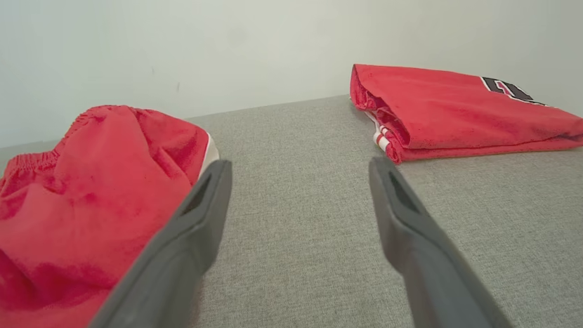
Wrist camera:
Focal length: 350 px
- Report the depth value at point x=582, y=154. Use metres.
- 0.305 metres
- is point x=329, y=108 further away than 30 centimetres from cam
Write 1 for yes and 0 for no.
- 1
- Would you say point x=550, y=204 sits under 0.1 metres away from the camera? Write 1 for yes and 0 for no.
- 0
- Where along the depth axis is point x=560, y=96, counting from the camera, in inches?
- 27.8 inches
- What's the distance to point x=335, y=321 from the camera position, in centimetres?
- 19.8 centimetres
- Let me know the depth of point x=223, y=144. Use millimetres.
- 383 millimetres
